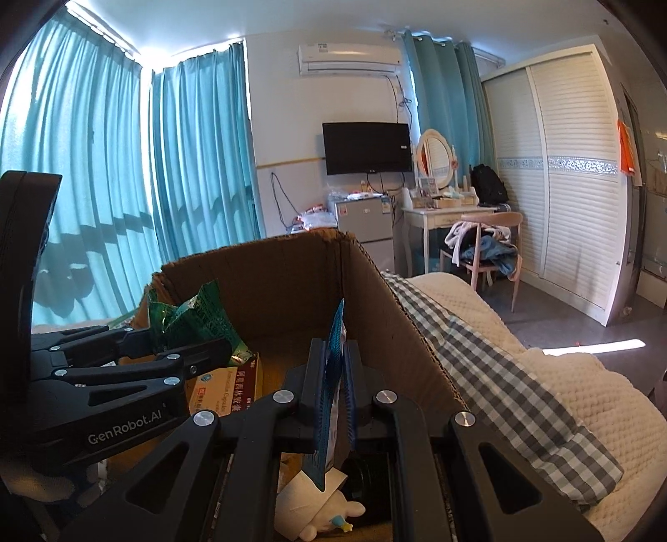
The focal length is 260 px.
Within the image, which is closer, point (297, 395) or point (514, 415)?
point (297, 395)

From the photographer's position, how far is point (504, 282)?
6.516 feet

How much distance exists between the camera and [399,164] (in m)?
1.93

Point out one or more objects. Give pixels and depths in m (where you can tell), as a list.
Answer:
- blue blister pack [334, 355]
- green pack [192, 321]: 0.136 m
- white blanket [584, 396]
- white toy [325, 513]
- checked cloth [500, 375]: 0.215 m

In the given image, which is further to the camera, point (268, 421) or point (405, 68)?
point (405, 68)

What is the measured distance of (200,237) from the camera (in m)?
1.98

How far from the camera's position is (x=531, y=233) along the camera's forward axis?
5.841ft

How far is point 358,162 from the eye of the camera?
1869 mm

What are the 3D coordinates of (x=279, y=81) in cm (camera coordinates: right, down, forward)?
(-43.3, -161.2, 160.8)

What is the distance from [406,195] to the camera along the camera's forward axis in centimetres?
193.2

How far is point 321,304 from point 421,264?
179.0 cm

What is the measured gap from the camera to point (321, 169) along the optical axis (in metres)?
1.91

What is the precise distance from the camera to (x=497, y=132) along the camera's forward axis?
6.016ft

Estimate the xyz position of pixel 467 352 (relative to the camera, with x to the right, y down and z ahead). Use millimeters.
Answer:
(164, 88, 275)

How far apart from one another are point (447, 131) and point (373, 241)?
1.29 m

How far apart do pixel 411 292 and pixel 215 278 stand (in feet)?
1.03

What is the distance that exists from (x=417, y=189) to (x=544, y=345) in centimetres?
151.2

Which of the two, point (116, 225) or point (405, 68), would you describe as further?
point (405, 68)
